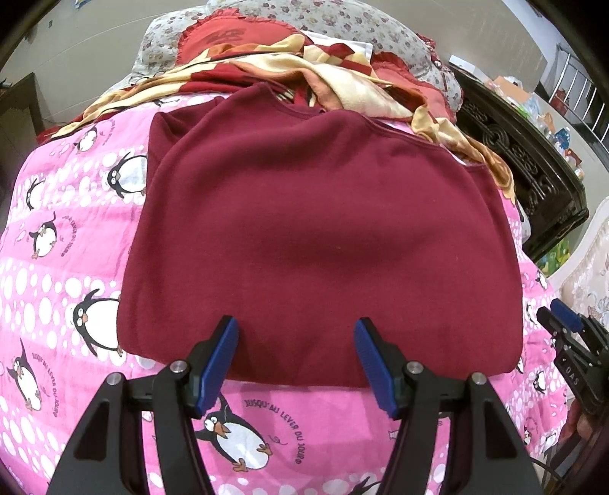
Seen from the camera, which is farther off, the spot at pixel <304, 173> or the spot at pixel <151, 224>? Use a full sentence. From the camera's viewpoint, the farther of the spot at pixel <304, 173> and the spot at pixel <151, 224> is the spot at pixel <304, 173>.
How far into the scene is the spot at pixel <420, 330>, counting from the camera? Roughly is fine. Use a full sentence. The scene depth at the spot at pixel <420, 330> is 14 centimetres.
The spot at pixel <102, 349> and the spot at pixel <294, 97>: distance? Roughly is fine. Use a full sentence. The spot at pixel <294, 97> lies at a distance from the spot at pixel <102, 349> of about 32 centimetres.
